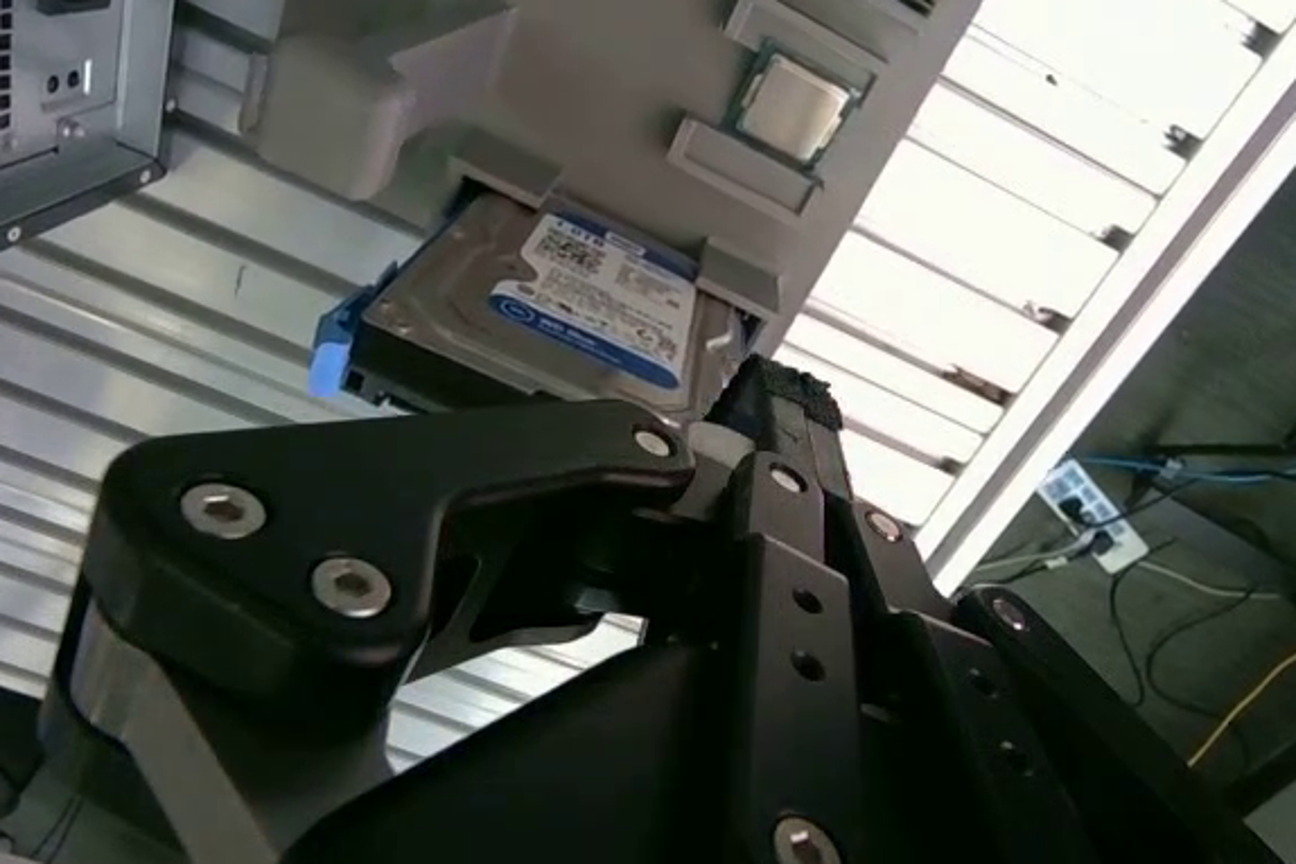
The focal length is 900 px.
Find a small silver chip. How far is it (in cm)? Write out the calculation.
Location: (795, 109)
Edges: (748, 86), (837, 131)
Span in the image = sqrt((837 - 748)^2 + (131 - 86)^2) = 100 px
Actual span ≈ 3.5 cm
Distance from the camera = focal length * actual span / span in the image = 900 * 3.5 / 100 = 31.5 cm
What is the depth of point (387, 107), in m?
0.200
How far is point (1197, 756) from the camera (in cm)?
168.0
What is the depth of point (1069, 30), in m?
0.315
